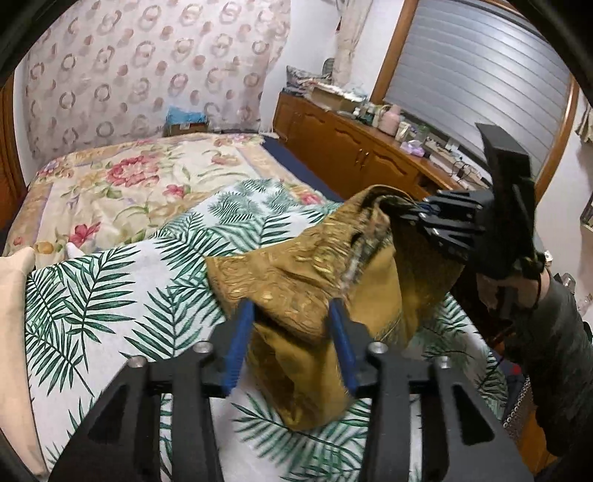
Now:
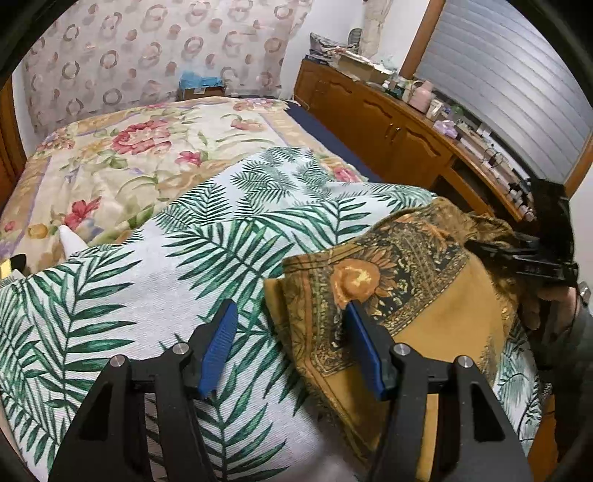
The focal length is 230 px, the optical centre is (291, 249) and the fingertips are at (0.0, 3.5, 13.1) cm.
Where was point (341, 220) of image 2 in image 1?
[265, 228]
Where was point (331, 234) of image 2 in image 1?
[257, 237]
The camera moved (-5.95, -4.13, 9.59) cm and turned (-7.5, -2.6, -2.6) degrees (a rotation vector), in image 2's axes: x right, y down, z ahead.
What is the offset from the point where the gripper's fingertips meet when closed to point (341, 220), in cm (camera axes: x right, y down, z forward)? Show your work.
Match in image 1: (265, 228)
Lens distortion: small
Without the rotation = (265, 228) rotated by (7.5, 2.6, 2.6) degrees = (277, 196)
Disparity in x = 277 - 341 = -64 px
Pixels from centre = 277 - 291 = -14 px
Depth = (focal length * move right - pixels from centre * move ahead) / disparity = (230 * (-5.95) - (-14) * 9.59) / (-64) = (-1368.5 - (-134.26)) / (-64) = -1234.24 / (-64) = 19.3 cm
Right of the camera ~ 4.4 cm
Down from the camera ~ -2.5 cm
From the fingertips = (right, down, depth) - fingertips = (4.4, -2.5, 19.3) - (0.0, 3.5, 13.1) = (4.4, -6.0, 6.2) cm
Between the fingers? no
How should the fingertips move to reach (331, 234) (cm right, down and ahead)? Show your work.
Match in image 1: (257, 237)
Lens distortion: small
Without the rotation = (257, 237) rotated by (7.5, 2.6, 2.6) degrees = (268, 205)
Disparity in x = 268 - 331 = -63 px
Pixels from centre = 268 - 291 = -23 px
Depth = (focal length * move right - pixels from centre * move ahead) / disparity = (230 * (-5.95) - (-23) * 9.59) / (-63) = (-1368.5 - (-220.57)) / (-63) = -1147.93 / (-63) = 18.2 cm
Right of the camera = (x - centre x) * depth / focal length = (331 - 291) * 18.2 / 230 = 3.2 cm
Down from the camera = (y - centre y) * depth / focal length = (234 - 249) * 18.2 / 230 = -1.2 cm
From the fingertips = (right, down, depth) - fingertips = (3.2, -1.2, 18.2) - (0.0, 3.5, 13.1) = (3.2, -4.7, 5.1) cm
Between the fingers? no
